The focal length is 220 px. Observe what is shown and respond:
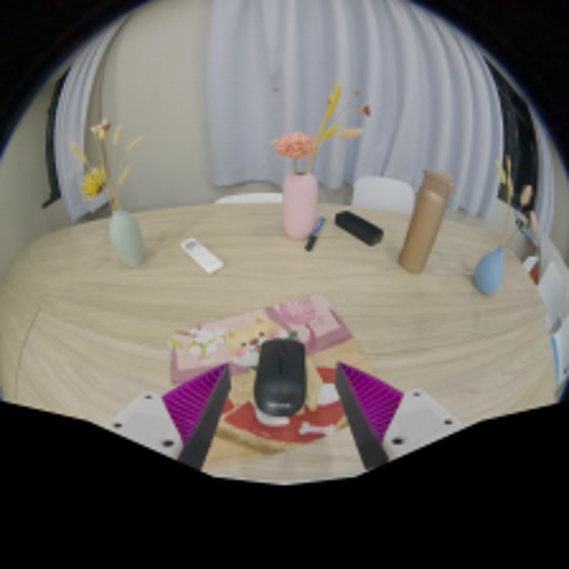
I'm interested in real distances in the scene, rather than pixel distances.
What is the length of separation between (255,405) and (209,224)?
46.4 centimetres

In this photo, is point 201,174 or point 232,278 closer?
point 232,278

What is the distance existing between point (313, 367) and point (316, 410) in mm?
59

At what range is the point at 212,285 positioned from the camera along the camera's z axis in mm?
381

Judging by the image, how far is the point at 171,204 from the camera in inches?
41.32

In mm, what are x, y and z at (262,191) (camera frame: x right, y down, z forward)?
(-109, -457, 1038)

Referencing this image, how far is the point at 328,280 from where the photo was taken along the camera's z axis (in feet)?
1.297

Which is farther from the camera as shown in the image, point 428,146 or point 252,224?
point 428,146

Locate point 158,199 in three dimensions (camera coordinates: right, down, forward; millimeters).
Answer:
(-696, -466, 1020)

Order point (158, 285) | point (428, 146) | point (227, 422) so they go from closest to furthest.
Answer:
point (227, 422), point (158, 285), point (428, 146)

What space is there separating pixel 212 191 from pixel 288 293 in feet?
2.940

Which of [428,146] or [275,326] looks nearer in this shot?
[275,326]

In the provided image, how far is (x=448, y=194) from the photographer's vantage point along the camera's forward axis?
288 millimetres

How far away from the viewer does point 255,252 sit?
455 mm

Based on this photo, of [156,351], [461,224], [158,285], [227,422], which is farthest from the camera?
[461,224]

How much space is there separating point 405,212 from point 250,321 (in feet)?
3.323

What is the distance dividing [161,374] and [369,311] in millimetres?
330

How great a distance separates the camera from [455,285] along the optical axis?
1.277ft

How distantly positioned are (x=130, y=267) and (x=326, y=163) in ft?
2.753

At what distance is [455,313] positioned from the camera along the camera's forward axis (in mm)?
331

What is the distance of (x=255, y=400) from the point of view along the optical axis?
8.41 inches

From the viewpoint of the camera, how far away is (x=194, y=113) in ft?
2.379

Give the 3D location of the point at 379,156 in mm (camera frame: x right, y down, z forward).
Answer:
(454, -611, 865)
